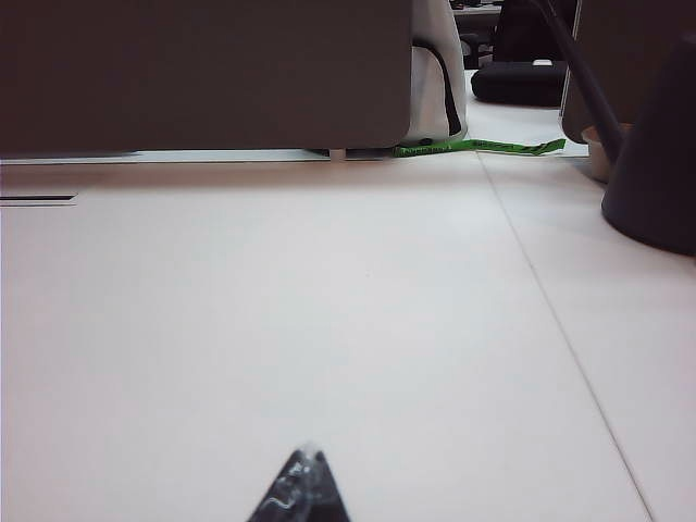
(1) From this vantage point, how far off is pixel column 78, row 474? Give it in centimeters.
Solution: The camera is 26.7 cm from pixel column 78, row 474.
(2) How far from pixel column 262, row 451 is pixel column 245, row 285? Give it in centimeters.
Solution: The distance is about 18.1 cm.
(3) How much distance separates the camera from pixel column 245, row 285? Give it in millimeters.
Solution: 430 mm or so.
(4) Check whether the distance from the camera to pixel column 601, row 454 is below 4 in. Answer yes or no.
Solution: no
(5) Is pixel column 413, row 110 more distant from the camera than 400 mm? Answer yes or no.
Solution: yes
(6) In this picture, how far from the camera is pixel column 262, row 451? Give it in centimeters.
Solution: That's 27.6 cm.
